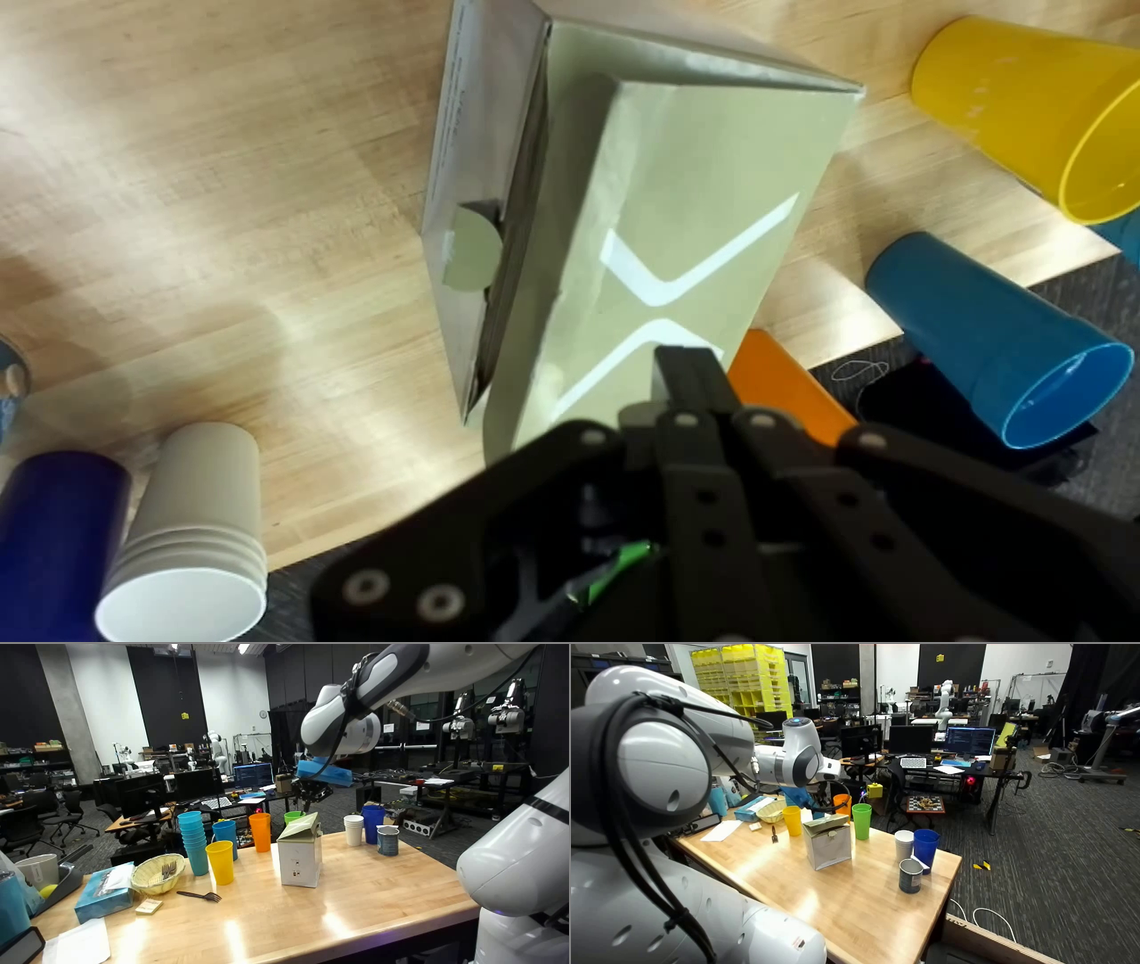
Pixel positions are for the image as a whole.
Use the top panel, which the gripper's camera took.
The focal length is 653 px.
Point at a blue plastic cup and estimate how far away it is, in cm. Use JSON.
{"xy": [988, 335], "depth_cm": 41.5}
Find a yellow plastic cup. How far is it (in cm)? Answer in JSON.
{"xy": [1016, 111], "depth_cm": 33.7}
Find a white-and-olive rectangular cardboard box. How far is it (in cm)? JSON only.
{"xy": [695, 178], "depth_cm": 19.7}
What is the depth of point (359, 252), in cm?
37.3
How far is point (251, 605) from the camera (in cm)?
35.9
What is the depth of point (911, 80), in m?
0.41
